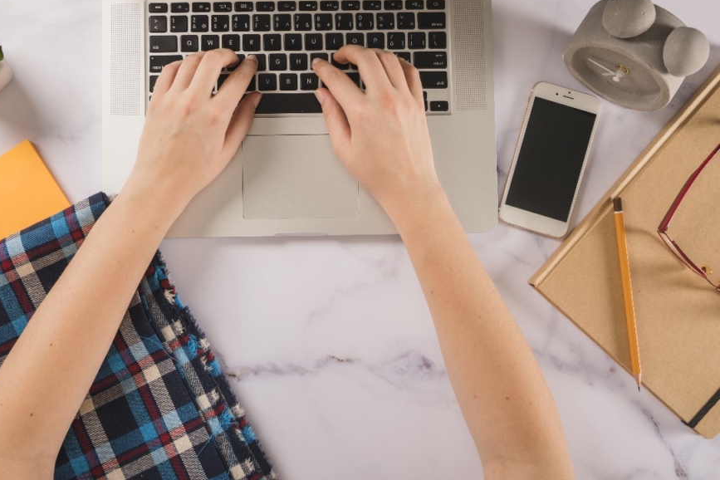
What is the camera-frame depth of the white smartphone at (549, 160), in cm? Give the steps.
Edges: (569, 88), (530, 231)
True size across the view ≈ 19.3 cm
Apparent size = √((569 - 530)² + (231 - 88)²) = 148 px
Focal length ≈ 610 px
Depth = focal length × true size / apparent size = 610 × 19.3 / 148 = 79.5 cm
